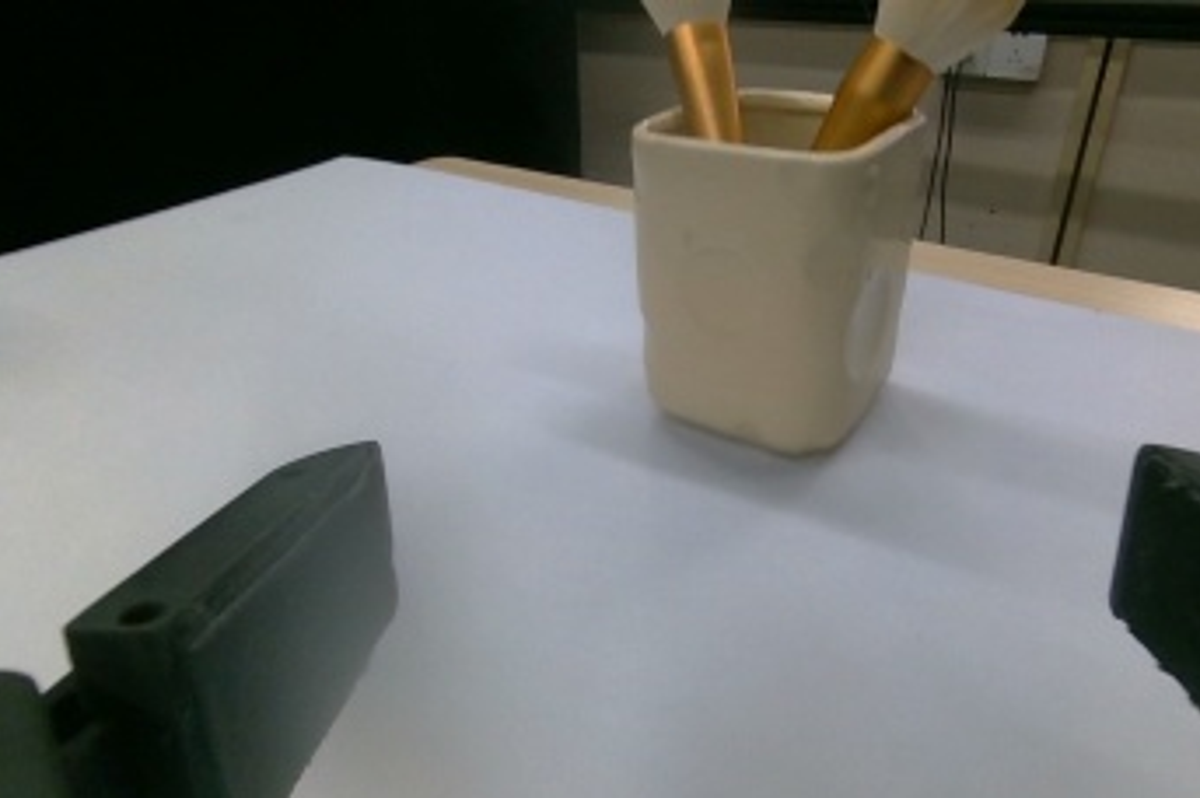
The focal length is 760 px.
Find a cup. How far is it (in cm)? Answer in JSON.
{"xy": [778, 218], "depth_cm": 22.3}
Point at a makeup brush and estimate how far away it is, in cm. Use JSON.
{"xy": [701, 68], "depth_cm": 25.6}
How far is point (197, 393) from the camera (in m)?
0.33
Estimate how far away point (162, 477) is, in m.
0.28
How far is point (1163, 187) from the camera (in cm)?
127.4
